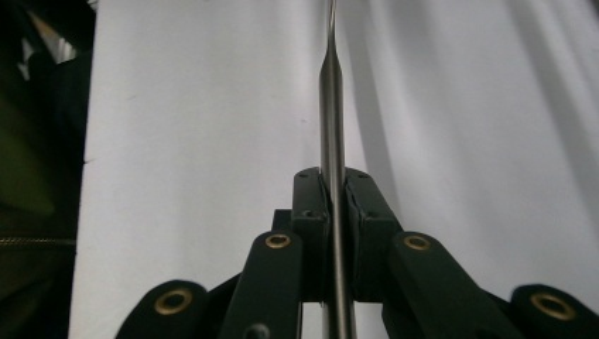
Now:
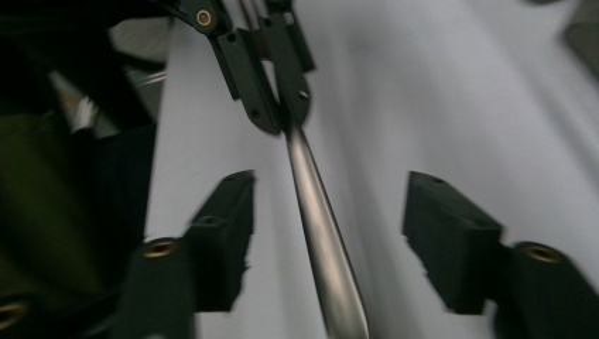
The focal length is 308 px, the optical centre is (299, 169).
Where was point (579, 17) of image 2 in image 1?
out of view
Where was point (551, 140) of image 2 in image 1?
[503, 50]
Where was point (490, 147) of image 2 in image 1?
[436, 60]
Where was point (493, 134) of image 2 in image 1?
[441, 45]
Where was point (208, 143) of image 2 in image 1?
[140, 65]
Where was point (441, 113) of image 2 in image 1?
[388, 22]
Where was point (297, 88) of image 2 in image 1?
moved
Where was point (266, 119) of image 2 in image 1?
moved
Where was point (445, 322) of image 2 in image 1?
hidden
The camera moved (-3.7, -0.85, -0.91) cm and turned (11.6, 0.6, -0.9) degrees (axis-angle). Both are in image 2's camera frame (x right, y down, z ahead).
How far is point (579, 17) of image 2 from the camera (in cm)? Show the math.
Same point in image 1: out of view, so can't triangulate
Estimated depth ≈ 16.6 cm
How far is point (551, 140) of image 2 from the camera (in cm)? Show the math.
Same point in image 1: (503, 50)
Lens distortion: small
With the camera's turn undone = (503, 50) rotated by (-11.6, -0.6, 0.9) degrees = (489, 121)
Shift in x = 489 - 551 = -62 px
Pixels from centre = 489 - 299 = 190 px
Depth = (focal length × move right - pixels from centre × move ahead) / shift = (308 × (-3.7) - 190 × (-0.91)) / (-62) = (-1139.6 - (-172.9)) / (-62) = -966.7 / (-62) = 15.6 cm
